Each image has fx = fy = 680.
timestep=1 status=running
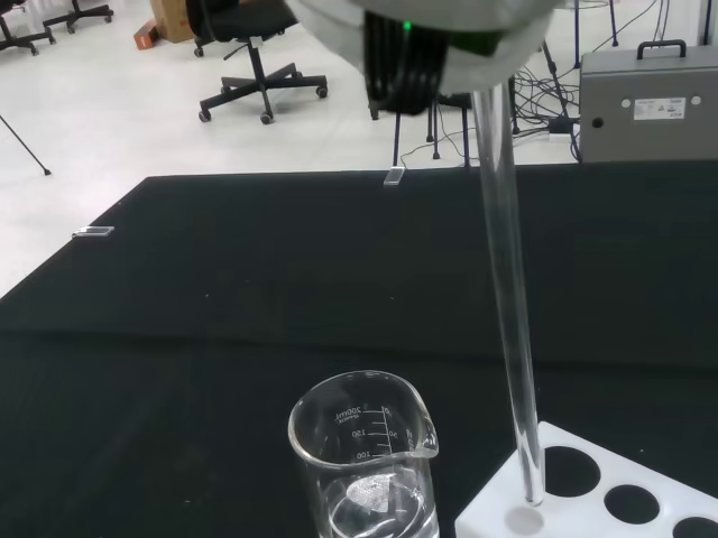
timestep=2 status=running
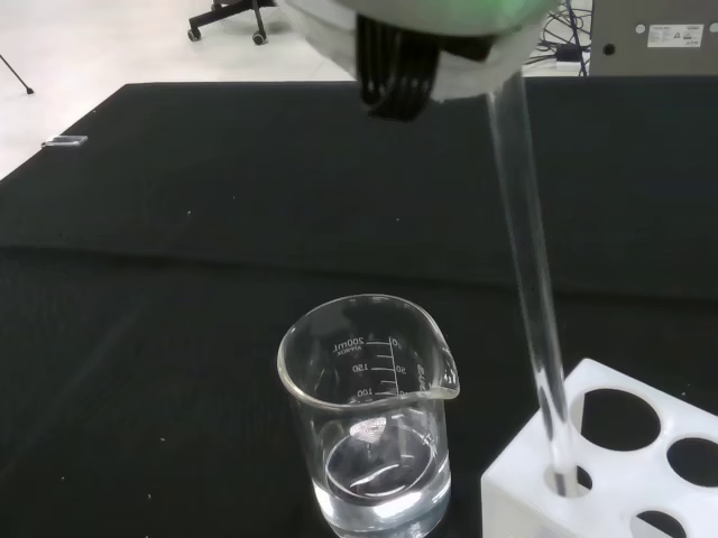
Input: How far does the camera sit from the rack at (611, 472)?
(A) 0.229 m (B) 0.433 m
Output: A
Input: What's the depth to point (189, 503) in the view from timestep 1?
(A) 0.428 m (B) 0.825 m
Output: A
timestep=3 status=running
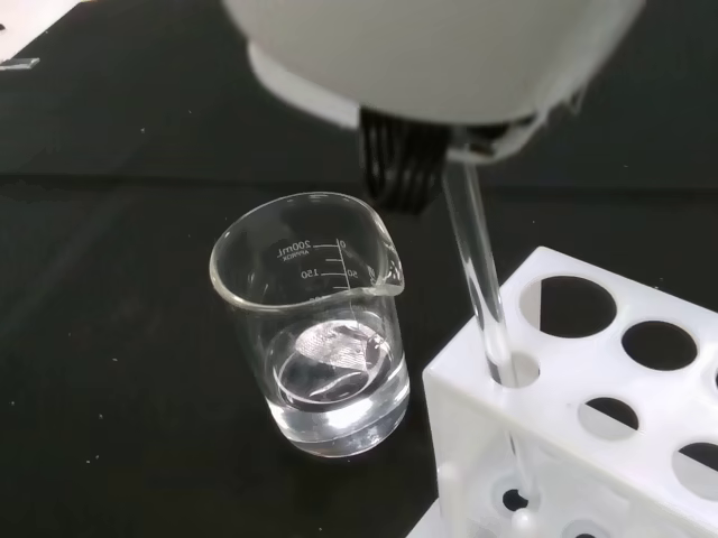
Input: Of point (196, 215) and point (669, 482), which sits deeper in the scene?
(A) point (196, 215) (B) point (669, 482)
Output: A
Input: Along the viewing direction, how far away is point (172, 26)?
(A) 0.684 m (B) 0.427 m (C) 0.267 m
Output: A
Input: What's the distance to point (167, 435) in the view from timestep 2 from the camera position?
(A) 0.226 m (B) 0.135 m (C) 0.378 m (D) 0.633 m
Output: C
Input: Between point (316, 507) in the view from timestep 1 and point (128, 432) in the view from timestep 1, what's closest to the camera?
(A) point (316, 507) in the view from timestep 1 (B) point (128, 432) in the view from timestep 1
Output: A
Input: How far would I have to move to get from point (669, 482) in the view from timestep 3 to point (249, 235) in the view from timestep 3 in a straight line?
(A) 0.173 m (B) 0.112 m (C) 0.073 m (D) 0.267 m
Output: A
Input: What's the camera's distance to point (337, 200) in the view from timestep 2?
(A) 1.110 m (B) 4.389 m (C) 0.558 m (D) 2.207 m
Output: C
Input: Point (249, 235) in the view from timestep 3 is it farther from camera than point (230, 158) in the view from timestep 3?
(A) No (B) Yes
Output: A
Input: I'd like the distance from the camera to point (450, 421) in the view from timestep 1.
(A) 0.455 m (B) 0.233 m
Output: A
